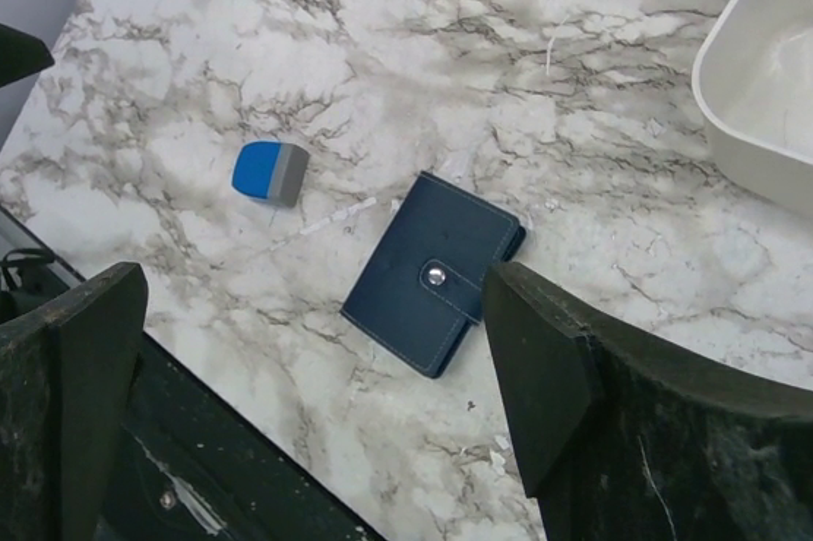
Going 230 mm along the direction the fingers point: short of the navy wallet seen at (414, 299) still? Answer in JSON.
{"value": false}
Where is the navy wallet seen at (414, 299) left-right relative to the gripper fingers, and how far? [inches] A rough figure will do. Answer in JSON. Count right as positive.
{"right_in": 2}
